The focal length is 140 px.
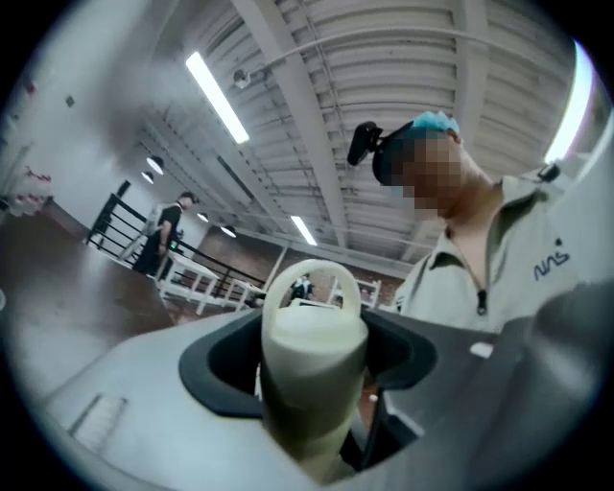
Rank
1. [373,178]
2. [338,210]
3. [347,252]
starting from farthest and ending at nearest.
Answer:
[347,252]
[338,210]
[373,178]

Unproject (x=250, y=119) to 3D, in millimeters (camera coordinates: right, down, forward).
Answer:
(-860, -1807, 1707)

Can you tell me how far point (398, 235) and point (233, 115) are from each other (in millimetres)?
3506

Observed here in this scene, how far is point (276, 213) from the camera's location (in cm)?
384.3

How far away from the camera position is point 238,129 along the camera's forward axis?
130.6 centimetres

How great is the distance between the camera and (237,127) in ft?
4.17

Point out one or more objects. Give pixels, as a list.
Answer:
- loop handle (312, 278)

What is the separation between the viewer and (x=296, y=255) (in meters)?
4.53

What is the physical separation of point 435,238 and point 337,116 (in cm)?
275.6

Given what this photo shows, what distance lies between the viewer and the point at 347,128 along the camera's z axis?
4.727ft

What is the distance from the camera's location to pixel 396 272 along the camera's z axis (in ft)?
11.07

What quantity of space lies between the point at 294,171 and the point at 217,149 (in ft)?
4.81

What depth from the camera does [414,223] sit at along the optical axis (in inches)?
92.51

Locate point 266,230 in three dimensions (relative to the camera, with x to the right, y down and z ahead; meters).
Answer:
(-1.542, -0.325, 5.167)

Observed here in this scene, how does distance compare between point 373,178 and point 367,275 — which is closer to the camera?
point 373,178

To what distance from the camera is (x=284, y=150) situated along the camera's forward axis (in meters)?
2.08

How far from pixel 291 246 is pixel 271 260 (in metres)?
0.81

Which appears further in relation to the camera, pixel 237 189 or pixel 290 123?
pixel 237 189
